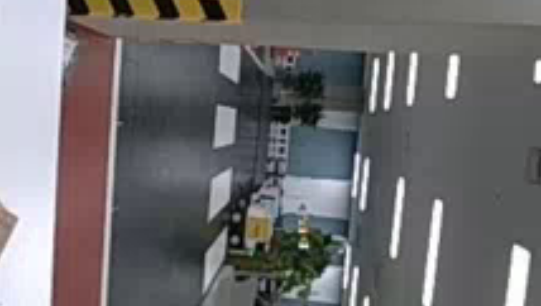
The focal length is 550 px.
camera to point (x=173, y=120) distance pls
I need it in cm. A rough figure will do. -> 460 cm.
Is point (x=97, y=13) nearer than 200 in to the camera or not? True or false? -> true
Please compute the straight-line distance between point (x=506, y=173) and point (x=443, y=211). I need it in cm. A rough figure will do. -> I'd say 182 cm.
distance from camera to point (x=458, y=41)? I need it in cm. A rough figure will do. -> 244 cm from the camera.
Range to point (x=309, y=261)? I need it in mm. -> Approximately 9522 mm.
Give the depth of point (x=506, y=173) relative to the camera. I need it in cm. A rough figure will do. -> 458 cm.
